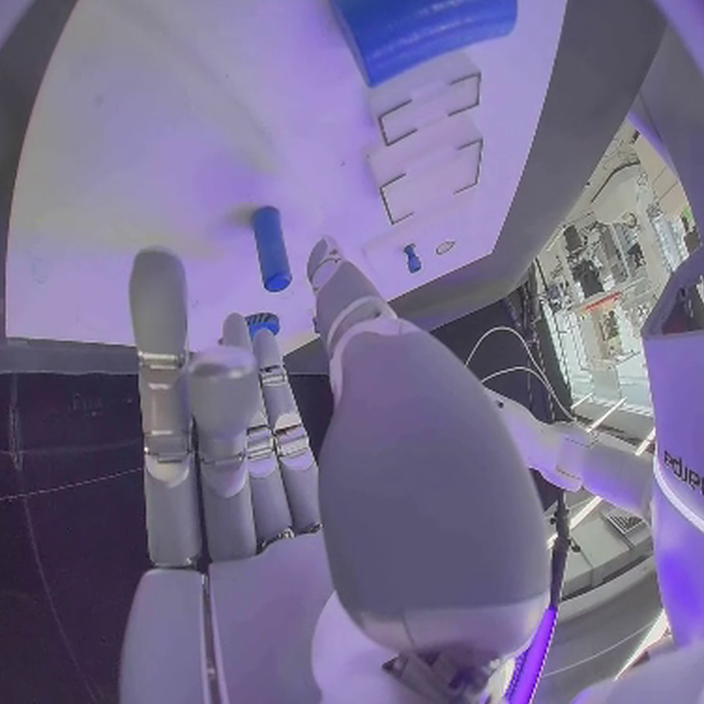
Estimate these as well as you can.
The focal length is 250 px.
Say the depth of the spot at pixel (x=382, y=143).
approximately 13.4 cm
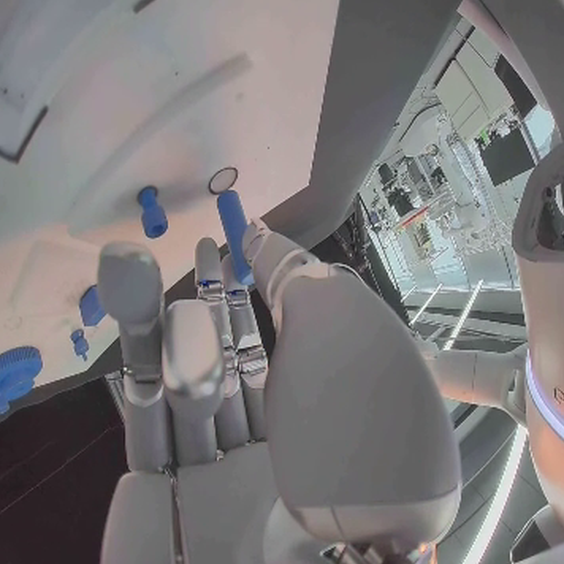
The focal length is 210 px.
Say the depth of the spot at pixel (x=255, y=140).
approximately 13.5 cm
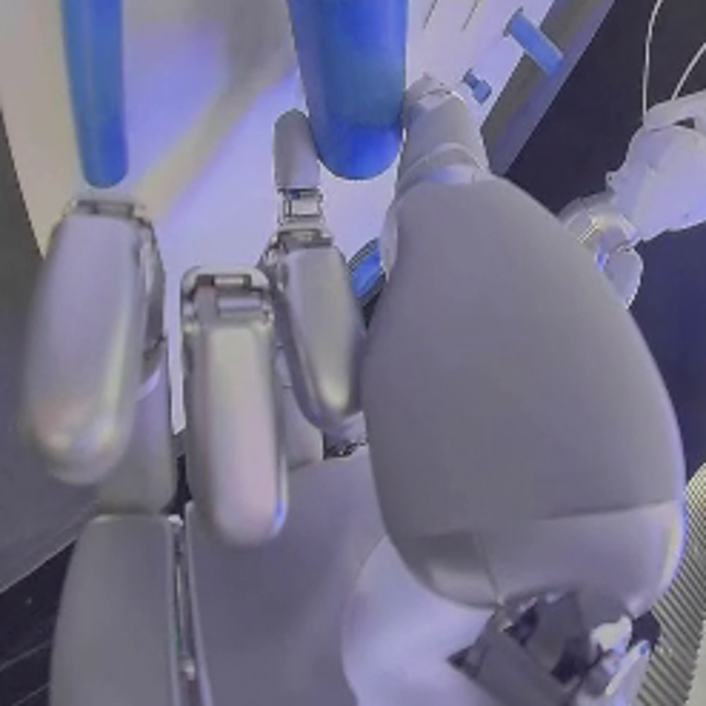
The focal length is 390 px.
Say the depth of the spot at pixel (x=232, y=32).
approximately 9.8 cm
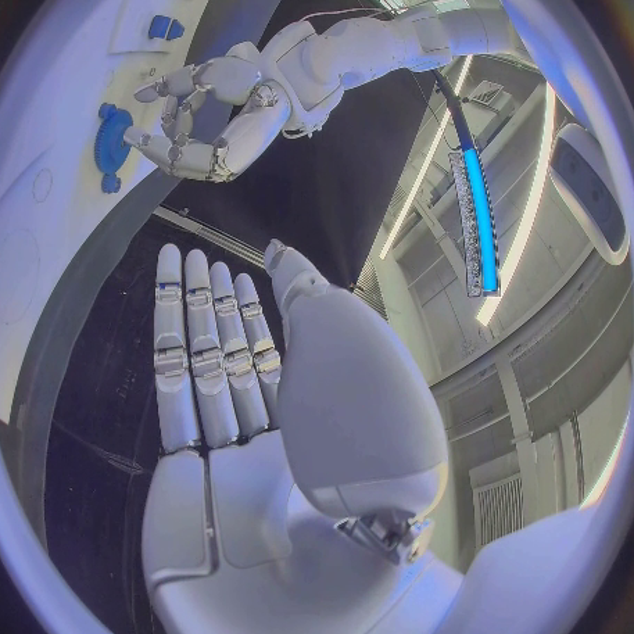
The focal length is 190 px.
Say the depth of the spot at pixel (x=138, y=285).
approximately 55.1 cm
